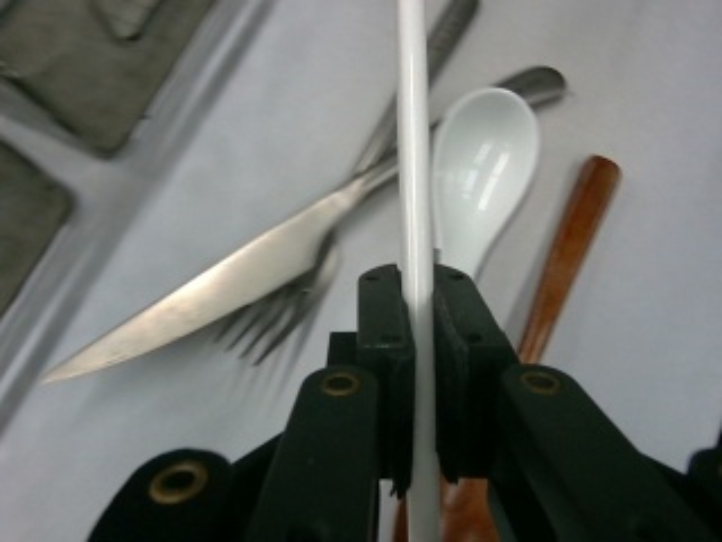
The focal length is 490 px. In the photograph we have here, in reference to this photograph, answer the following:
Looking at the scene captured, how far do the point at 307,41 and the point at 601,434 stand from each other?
0.21 meters

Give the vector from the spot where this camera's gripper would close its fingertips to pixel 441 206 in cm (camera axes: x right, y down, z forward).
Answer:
(1.9, -3.2, 7.4)

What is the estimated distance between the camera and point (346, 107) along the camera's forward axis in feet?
0.69

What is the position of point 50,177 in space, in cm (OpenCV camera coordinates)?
(-11.5, -3.5, 18.2)

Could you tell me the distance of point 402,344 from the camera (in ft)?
0.26

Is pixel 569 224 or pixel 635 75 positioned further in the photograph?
pixel 635 75

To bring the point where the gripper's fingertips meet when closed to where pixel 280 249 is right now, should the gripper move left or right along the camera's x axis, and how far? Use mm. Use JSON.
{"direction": "left", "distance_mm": 41}

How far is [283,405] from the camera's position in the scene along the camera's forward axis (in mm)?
184

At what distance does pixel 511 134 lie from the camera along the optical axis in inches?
7.53

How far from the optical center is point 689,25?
0.732 ft

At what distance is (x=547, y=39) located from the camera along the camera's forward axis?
0.723 ft

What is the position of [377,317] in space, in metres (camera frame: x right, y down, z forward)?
(0.003, 0.008, 0.089)

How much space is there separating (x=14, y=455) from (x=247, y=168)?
13.8cm

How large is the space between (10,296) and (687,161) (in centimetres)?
27.9

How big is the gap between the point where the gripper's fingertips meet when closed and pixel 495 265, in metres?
0.09

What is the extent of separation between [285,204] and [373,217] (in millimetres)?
36

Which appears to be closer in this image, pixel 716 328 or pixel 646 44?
pixel 716 328

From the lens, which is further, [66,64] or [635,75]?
[635,75]

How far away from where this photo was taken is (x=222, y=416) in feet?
0.60

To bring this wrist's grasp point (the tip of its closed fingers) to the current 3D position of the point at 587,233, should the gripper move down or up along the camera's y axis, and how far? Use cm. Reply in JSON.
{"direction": "up", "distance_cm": 2.2}

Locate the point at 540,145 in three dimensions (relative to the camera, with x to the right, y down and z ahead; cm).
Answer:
(7.7, -5.4, 20.8)

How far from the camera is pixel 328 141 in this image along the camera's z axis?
0.21 meters

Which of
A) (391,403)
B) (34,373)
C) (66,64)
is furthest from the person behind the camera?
(34,373)

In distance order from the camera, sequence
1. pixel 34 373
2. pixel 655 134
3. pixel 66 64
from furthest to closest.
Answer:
pixel 655 134
pixel 34 373
pixel 66 64

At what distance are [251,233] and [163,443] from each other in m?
0.09

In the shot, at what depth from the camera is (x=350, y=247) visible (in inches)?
7.79

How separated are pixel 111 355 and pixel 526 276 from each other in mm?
156
